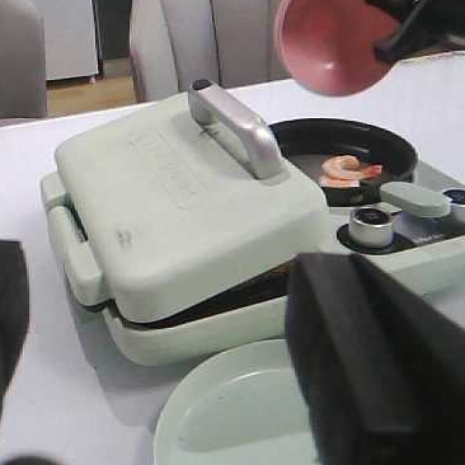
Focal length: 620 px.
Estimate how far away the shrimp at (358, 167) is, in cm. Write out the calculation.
Actual size ≈ 5.5 cm
Edges: (323, 167), (381, 167)
Size in pixels = 381 - 323 = 58 px
Depth = focal length · actual size / size in pixels = 620 · 5.5 / 58 = 58.8 cm
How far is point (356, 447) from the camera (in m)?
0.079
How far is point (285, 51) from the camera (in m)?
0.605
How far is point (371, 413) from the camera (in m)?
0.077
